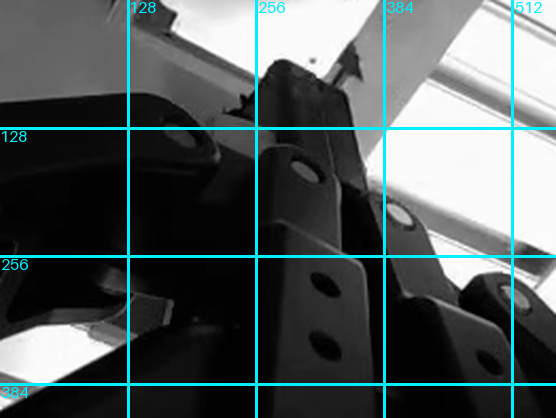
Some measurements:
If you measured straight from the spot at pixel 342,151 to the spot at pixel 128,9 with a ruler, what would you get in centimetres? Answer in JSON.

{"estimate_cm": 6.7}

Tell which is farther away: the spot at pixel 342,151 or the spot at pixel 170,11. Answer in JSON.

{"estimate": "spot at pixel 170,11"}

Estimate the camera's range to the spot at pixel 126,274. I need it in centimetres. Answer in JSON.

{"estimate_cm": 10.7}

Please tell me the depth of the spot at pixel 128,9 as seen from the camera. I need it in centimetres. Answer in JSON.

{"estimate_cm": 18.1}

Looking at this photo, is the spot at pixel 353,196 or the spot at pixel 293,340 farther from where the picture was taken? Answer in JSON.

{"estimate": "spot at pixel 353,196"}

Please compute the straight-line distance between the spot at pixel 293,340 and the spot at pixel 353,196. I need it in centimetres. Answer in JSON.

{"estimate_cm": 5.2}

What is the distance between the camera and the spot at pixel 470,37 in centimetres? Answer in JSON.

{"estimate_cm": 20.7}

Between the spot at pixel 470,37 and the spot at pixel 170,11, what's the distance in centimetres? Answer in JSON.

{"estimate_cm": 7.5}

